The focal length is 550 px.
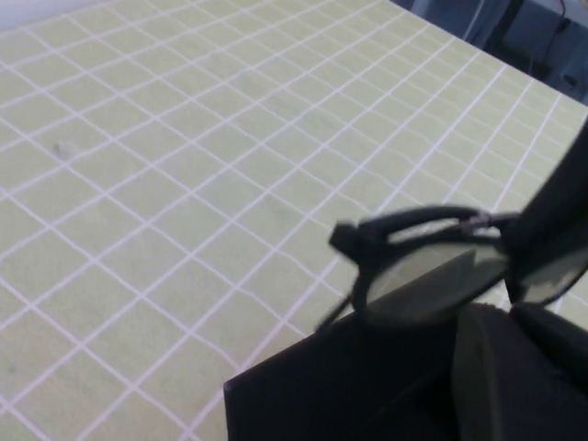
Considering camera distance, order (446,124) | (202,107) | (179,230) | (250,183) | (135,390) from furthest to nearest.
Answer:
(446,124) > (202,107) > (250,183) > (179,230) > (135,390)

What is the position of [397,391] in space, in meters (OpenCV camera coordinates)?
(0.058, 0.089, 0.302)

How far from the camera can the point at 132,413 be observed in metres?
0.294

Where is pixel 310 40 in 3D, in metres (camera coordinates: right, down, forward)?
(0.023, -0.216, 0.640)

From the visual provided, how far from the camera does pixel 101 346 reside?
31.6cm

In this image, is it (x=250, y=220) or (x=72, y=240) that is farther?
(x=250, y=220)

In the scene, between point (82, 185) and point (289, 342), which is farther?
point (82, 185)

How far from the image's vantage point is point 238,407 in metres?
0.231

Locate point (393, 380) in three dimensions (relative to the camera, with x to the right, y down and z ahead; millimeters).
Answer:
(55, 81, 296)

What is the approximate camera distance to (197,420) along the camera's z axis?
30.0 cm

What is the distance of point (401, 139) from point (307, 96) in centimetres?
10.3

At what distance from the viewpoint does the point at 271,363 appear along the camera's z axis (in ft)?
0.783

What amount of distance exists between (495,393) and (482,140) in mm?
547

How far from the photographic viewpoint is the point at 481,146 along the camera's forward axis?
0.571 meters

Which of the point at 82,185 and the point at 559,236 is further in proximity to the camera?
the point at 82,185

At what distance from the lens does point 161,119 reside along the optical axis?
47.2 centimetres

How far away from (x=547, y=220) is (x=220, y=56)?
0.456m

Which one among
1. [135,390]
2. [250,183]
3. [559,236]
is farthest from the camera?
[250,183]

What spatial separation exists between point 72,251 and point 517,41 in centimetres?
217.3

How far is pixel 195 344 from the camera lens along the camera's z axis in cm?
33.1

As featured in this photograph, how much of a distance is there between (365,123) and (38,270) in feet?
1.093

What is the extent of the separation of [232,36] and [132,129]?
20.5 cm

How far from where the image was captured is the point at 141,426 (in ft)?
0.952
